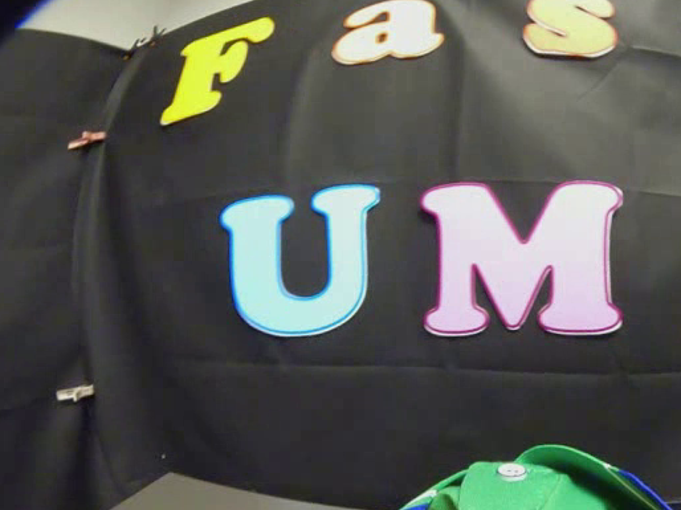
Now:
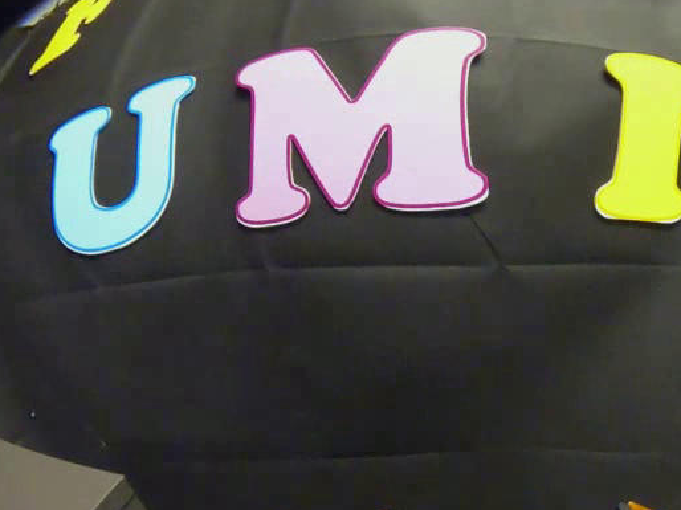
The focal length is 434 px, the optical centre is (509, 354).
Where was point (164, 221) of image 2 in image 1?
[357, 319]
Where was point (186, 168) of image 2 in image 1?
[377, 276]
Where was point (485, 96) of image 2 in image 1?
[620, 245]
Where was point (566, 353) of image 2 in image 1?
[666, 435]
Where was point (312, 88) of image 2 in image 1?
[490, 225]
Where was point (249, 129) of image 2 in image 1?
[437, 252]
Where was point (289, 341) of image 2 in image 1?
[461, 423]
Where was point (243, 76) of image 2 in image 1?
[427, 200]
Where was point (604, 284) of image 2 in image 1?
out of view
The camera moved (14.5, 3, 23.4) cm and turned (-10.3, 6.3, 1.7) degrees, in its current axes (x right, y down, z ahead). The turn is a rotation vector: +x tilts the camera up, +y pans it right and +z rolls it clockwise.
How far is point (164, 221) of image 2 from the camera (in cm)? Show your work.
Same point in image 1: (357, 319)
Lens distortion: too large to triangulate
Estimated depth ≈ 46.6 cm
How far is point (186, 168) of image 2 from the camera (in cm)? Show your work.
Same point in image 1: (377, 276)
Lens distortion: too large to triangulate
Estimated depth ≈ 44.2 cm
